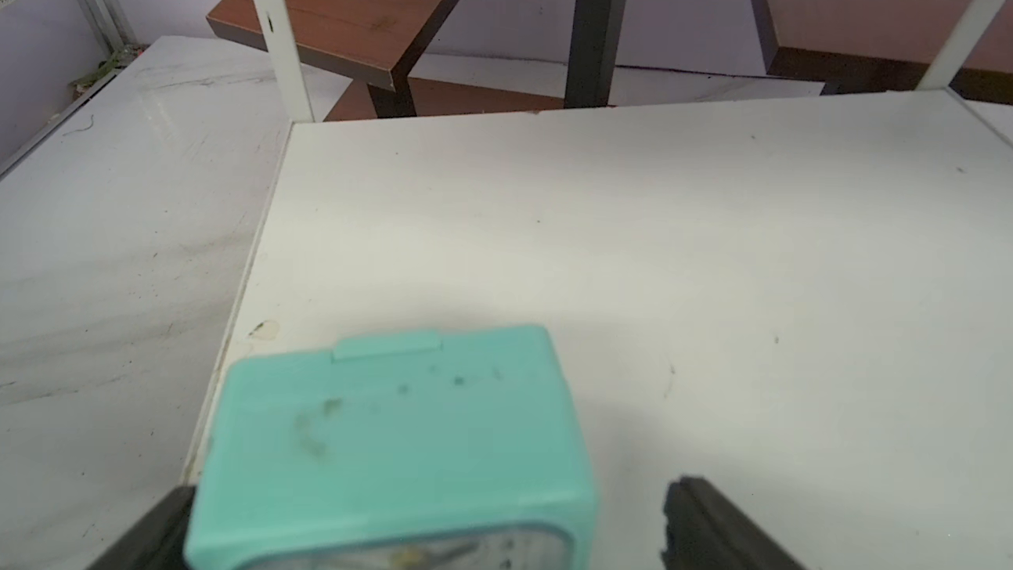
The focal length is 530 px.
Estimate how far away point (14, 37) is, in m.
0.570
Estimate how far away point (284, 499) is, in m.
0.076
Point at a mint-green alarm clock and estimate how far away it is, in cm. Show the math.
Pixel: (393, 525)
Endpoints: (188, 530), (592, 477)
Apparent size = sqrt((592 - 188)^2 + (530 - 477)^2) = 407 px
True size: about 5.8 cm
Depth = focal length * true size / apparent size = 530 * 5.8 / 407 = 7.6 cm
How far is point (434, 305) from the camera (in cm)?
17.1
